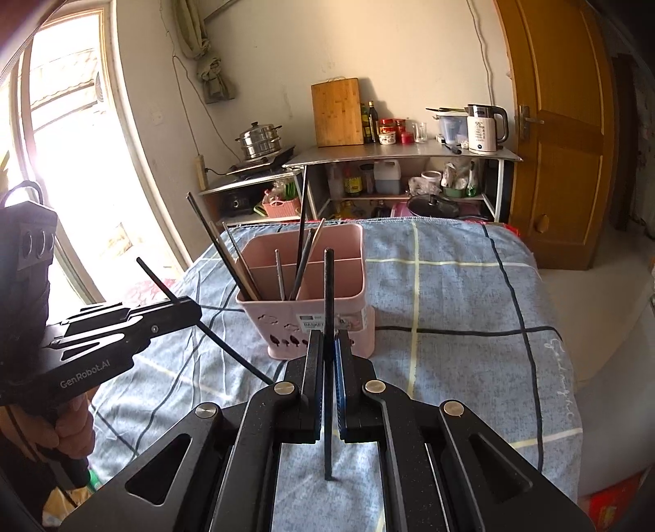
[request] Who is nearer to the camera, pixel (226, 391) or pixel (144, 370)?
[reply] Pixel (226, 391).
[request] How far from pixel (118, 358) is pixel (226, 391)?
[reply] Approximately 0.237 meters.
[request] Judge whether pixel (262, 102) lies more than 0.7 meters away from the camera. True or false?
[reply] True.
[request] Estimate how far from the lens pixel (118, 358) is.
[reply] Approximately 0.093 meters.
[request] Give the depth of pixel (372, 68) relative to the camera.
[reply] Approximately 1.114 meters.
[request] Is pixel (232, 118) at a shallower depth than pixel (159, 410)? True or false?
[reply] False.
